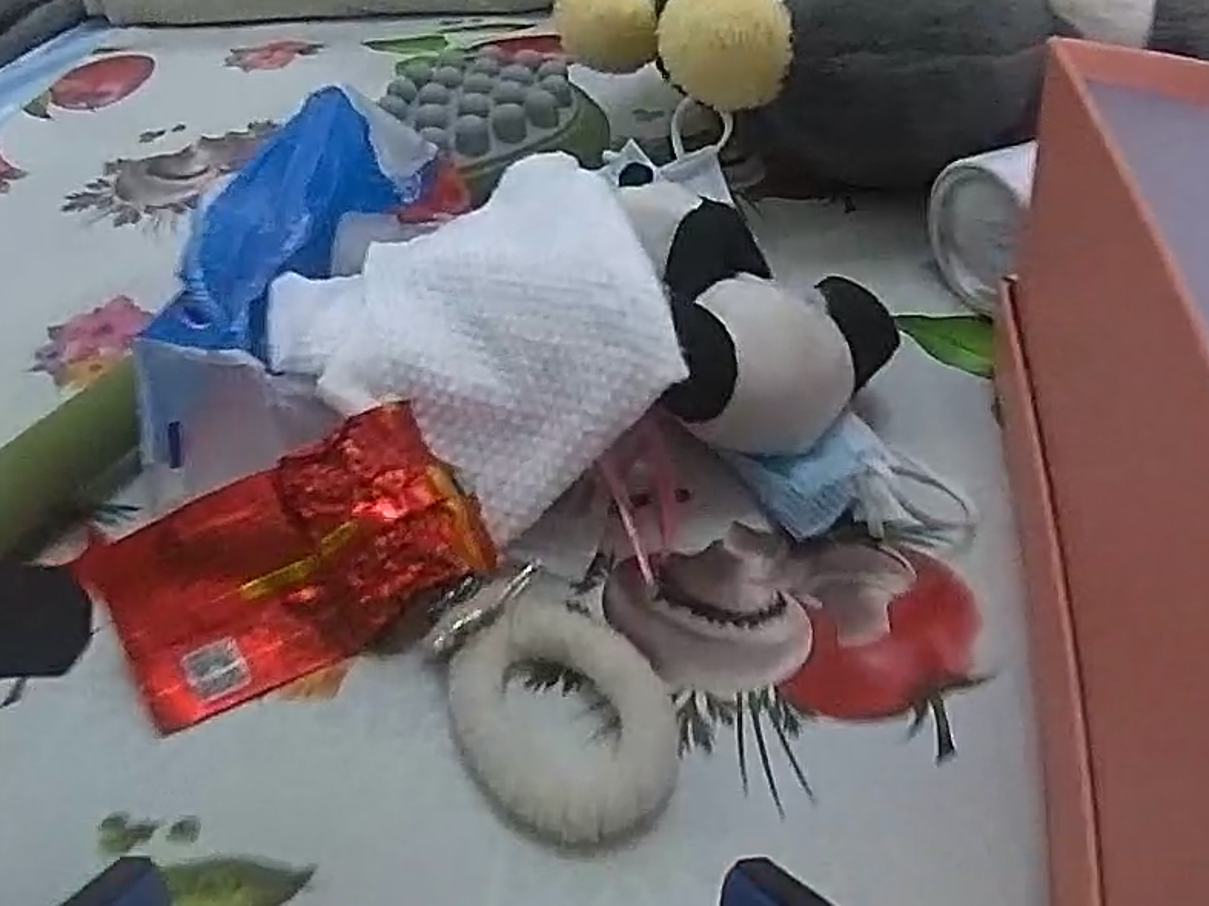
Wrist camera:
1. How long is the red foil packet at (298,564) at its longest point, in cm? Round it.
A ruler laid along the red foil packet at (298,564) would read about 10 cm.
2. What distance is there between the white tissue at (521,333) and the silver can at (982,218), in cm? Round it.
From the white tissue at (521,333) to the silver can at (982,218) it is 19 cm.
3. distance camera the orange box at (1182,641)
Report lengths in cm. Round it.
The camera sees the orange box at (1182,641) at a depth of 17 cm.
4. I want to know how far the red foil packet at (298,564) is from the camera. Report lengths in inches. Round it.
The camera is separated from the red foil packet at (298,564) by 12 in.
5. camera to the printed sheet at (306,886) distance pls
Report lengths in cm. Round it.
Relative to the camera, the printed sheet at (306,886) sits at a depth of 26 cm.
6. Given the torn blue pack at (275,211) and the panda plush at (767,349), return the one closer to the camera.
Between the torn blue pack at (275,211) and the panda plush at (767,349), the one closer to the camera is the panda plush.
